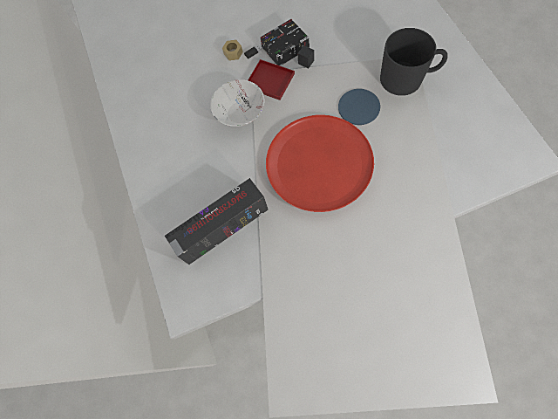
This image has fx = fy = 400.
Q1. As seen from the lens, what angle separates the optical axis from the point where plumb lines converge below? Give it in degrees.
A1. 21

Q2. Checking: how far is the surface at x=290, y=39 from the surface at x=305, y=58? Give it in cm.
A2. 6.1

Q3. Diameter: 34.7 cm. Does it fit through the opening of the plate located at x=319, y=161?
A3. No.

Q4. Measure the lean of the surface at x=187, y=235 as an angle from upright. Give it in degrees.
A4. 90

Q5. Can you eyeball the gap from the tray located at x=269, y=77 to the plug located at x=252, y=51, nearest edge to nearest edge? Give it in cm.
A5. 2.6

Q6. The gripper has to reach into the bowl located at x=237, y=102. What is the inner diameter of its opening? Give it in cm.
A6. 10.8

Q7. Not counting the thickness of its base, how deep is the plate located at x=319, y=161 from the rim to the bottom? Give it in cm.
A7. 1.3

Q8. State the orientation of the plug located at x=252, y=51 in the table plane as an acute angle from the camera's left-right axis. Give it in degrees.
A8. 35

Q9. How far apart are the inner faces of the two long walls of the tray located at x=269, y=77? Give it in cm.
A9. 7.1

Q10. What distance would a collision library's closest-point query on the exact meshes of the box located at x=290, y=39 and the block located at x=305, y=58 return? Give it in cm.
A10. 1.2

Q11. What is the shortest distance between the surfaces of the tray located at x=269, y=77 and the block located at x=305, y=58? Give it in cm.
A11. 2.5

